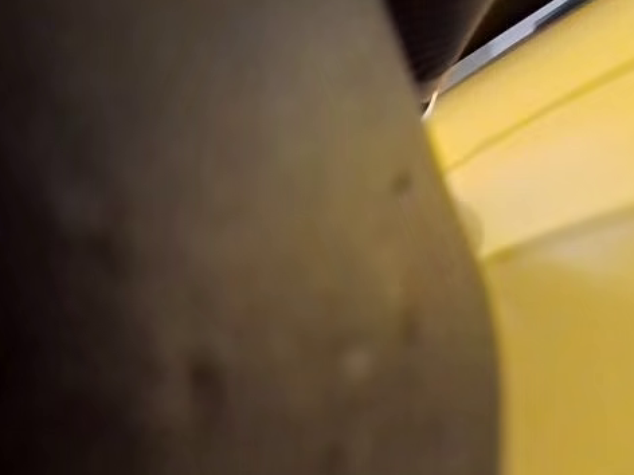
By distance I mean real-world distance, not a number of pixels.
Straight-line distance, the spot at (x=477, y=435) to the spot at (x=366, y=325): 35 millimetres.
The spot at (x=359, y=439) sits 60 millimetres from the camera.
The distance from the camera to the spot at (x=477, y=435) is 78 millimetres.
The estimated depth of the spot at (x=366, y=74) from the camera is 66 millimetres.
